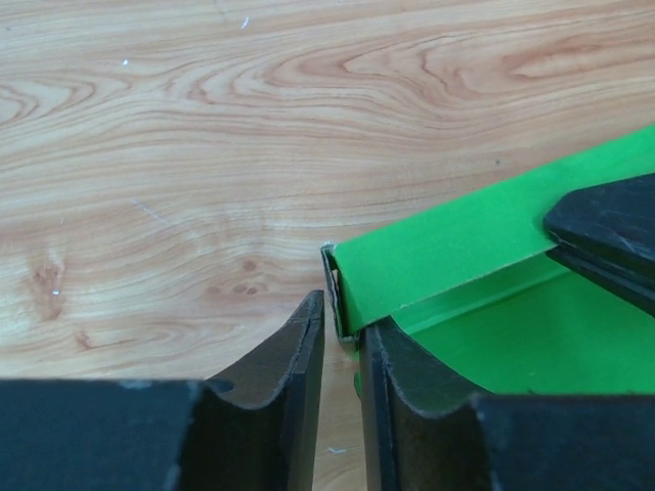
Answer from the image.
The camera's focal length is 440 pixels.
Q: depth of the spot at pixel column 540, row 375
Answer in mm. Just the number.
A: 169
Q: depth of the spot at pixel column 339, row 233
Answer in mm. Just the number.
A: 198
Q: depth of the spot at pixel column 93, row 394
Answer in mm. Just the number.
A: 33
